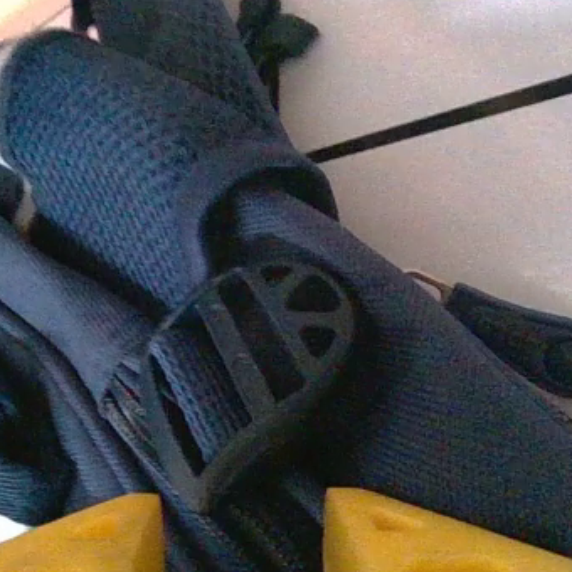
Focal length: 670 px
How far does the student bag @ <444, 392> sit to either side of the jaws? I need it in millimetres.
28 mm right
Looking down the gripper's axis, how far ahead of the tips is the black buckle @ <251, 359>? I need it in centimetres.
1 cm
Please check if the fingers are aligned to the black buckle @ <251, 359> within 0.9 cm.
no
